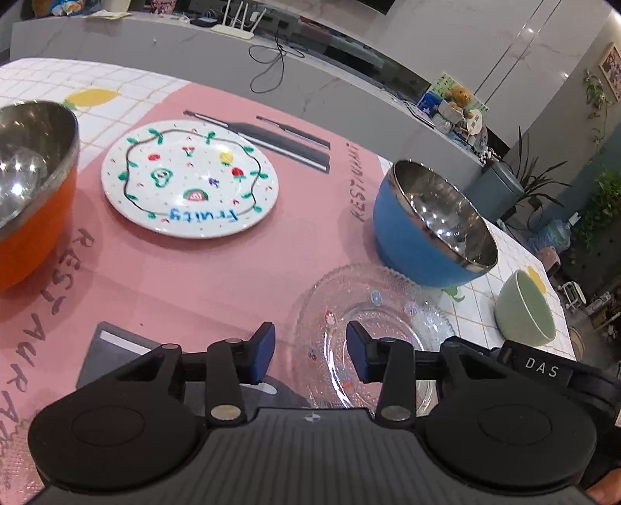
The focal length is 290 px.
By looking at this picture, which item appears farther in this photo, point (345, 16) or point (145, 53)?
point (345, 16)

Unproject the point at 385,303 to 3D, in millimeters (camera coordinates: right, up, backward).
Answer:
(54, -31, -203)

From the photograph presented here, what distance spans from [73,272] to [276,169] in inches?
7.65

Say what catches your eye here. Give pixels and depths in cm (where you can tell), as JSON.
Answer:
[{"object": "orange steel-lined bowl", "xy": [31, 186]}, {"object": "pink placemat", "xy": [193, 279], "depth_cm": 16.1}, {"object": "clear glass plate", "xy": [372, 310]}, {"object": "blue steel-lined bowl", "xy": [430, 221]}, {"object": "grey counter", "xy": [349, 77], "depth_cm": 114.5}]

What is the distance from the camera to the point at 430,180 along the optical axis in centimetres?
25.5

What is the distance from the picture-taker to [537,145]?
52.98 inches

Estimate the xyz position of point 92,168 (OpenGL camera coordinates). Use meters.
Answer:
(-0.170, 0.071, -0.170)

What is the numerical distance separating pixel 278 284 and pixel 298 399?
0.07 meters

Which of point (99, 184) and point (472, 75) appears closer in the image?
point (99, 184)

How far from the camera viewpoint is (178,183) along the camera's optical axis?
19.3cm

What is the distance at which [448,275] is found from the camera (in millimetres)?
202

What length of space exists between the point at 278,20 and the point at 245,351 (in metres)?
1.50

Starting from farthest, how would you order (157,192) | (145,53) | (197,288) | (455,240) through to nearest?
(145,53)
(455,240)
(157,192)
(197,288)

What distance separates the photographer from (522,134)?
133.0 centimetres

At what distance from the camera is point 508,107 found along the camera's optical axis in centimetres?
123.5

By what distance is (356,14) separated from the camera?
1.00 meters

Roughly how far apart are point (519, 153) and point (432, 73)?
0.75 meters

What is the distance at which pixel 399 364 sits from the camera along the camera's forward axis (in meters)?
0.08
